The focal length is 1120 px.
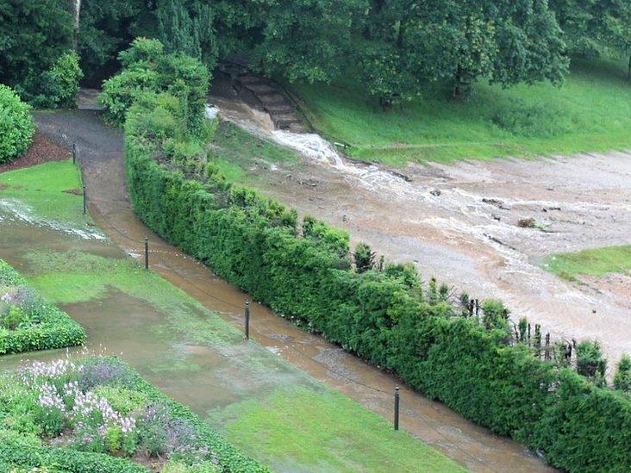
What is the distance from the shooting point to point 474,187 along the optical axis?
43.2 meters

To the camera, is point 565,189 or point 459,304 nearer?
point 459,304

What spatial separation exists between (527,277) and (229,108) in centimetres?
1924

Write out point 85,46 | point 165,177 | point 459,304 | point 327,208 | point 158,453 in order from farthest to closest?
point 85,46
point 327,208
point 165,177
point 459,304
point 158,453

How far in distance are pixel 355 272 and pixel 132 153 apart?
12077mm

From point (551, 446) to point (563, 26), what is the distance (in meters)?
38.9

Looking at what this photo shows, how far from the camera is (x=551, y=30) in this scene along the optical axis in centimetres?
5019

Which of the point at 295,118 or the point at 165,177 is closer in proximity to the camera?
the point at 165,177

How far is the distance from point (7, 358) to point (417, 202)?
20.1 m

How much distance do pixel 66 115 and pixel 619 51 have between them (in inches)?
1115

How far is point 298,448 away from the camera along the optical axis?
64.7 ft

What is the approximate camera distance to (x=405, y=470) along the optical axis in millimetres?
19275

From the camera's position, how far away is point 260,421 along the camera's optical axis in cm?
2072

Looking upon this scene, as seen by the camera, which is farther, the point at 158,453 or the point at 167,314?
the point at 167,314

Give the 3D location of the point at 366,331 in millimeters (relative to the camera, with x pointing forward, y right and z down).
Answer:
(24360, 1115, 2063)

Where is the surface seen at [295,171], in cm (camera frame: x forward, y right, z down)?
(4231, -77, -245)

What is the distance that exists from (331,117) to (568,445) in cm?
3043

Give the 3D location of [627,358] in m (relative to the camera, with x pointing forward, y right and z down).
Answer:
(19.38, 5.38, 2.11)

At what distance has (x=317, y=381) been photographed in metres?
22.8

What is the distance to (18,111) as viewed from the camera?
39.5 meters

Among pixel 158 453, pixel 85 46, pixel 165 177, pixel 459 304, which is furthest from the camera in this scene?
pixel 85 46

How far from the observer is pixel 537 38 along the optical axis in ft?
164

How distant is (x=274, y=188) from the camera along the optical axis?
131ft
